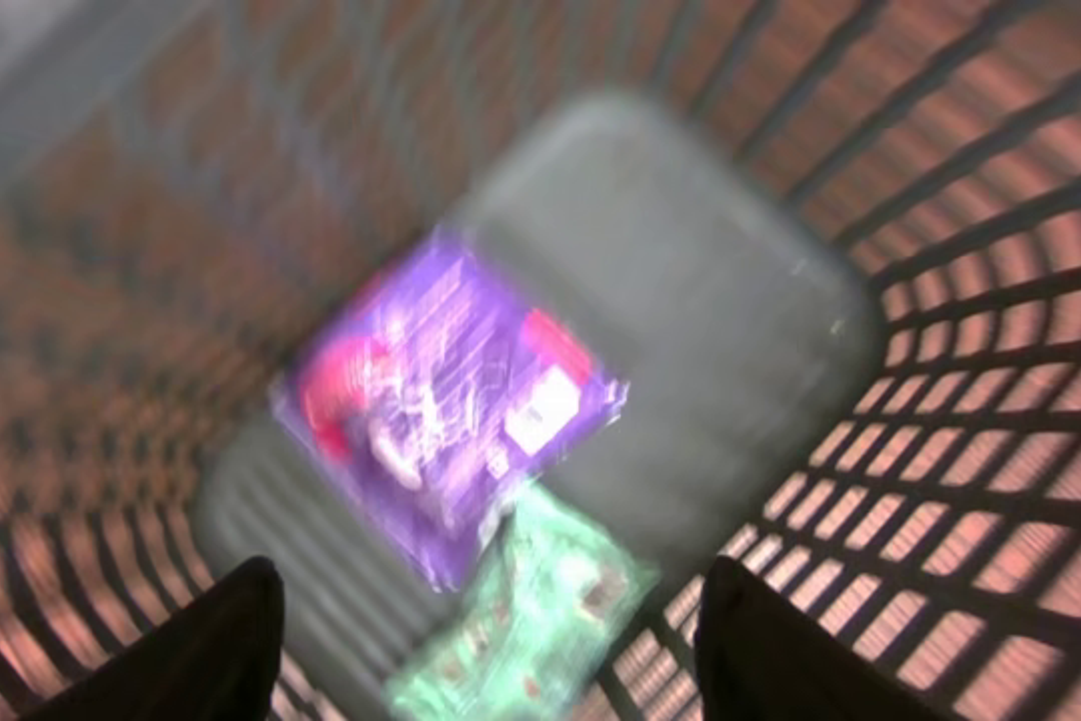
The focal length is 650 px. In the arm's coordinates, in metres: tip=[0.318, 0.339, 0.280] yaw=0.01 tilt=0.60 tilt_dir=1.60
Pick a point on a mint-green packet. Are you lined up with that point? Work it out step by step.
Mint-green packet: pixel (559, 589)
Spot straight below the gripper: (481, 497)
Error right in the image ≈ 0.041 m
Error up in the image ≈ -0.046 m
Image right, in the arm's axes = (cos(yaw), sin(yaw)) = (cos(0.01), sin(0.01)) = (1.000, 0.010)
Image up, in the arm's axes = (-sin(yaw), cos(yaw)) = (-0.010, 1.000)
Move = error right × image right + error up × image up = 0.041 × (1.000, 0.010) + (-0.046) × (-0.010, 1.000) = (0.041, -0.046) m
Goal = tip + move = (0.318, 0.339) + (0.041, -0.046) = (0.359, 0.293) m
Length of the move = √(0.041² + (-0.046)²) = 0.062 m
Lined up (within 0.02 m)? 0.062 ≥ 0.02, so no
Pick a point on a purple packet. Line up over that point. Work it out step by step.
Purple packet: pixel (443, 391)
Spot straight below the gripper: (481, 497)
Error right in the image ≈ -0.019 m
Error up in the image ≈ 0.052 m
Image right, in the arm's axes = (cos(yaw), sin(yaw)) = (cos(0.01), sin(0.01)) = (1.000, 0.010)
Image up, in the arm's axes = (-sin(yaw), cos(yaw)) = (-0.010, 1.000)
Move = error right × image right + error up × image up = -0.019 × (1.000, 0.010) + 0.052 × (-0.010, 1.000) = (-0.020, 0.052) m
Goal = tip + move = (0.318, 0.339) + (-0.020, 0.052) = (0.298, 0.391) m
Length of the move = √((-0.020)² + 0.052²) = 0.056 m
Lined up to begin with (within 0.02 m)? 0.056 ≥ 0.02, so no
